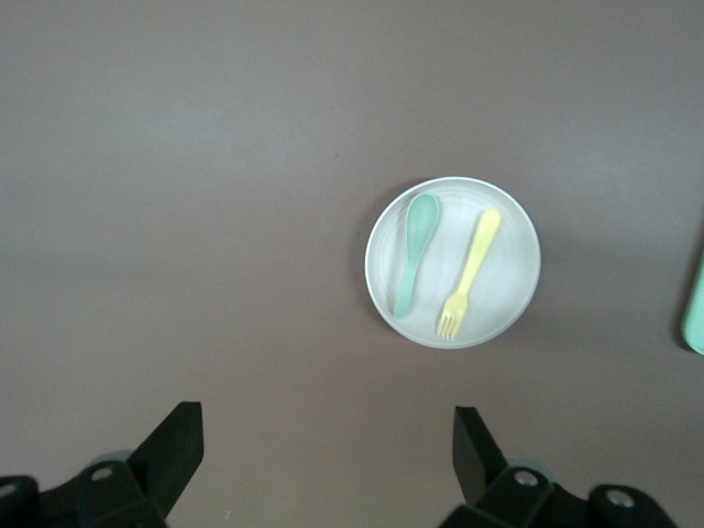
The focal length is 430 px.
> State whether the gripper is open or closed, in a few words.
The gripper is open.
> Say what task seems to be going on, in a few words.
Possibly handling utensils on a plate.
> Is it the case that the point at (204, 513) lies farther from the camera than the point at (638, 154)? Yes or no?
yes
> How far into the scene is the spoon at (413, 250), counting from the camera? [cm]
49.7
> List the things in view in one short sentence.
A white plate holding a green spoon and a yellow fork, part of a mint-green object at the right edge, and two black gripper fingers are in view on a plain grey-brown surface.
